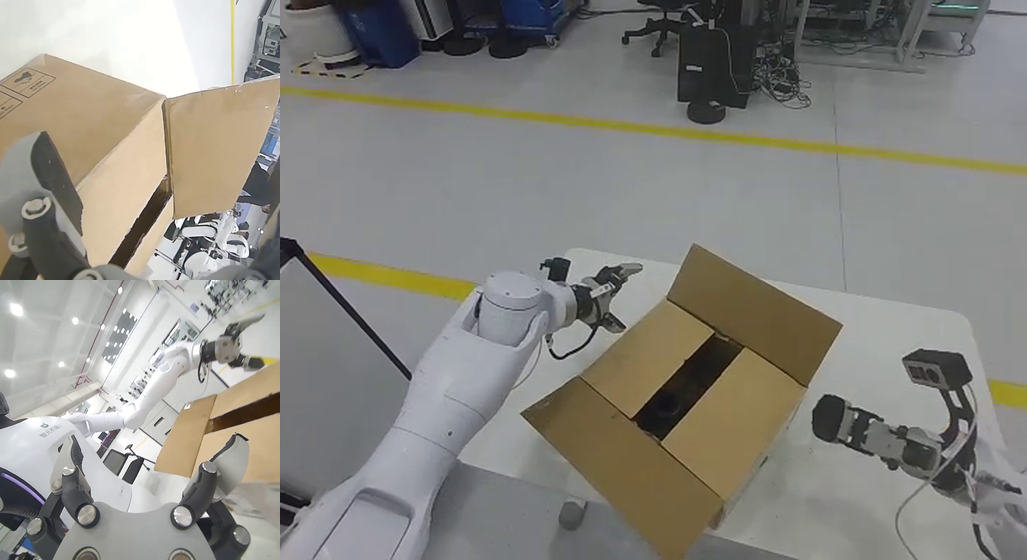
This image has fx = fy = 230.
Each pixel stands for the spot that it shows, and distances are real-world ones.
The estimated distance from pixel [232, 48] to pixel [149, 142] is 3.533 metres.
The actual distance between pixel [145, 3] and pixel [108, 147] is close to 0.312 metres.
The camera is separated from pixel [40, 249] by 0.075 metres.
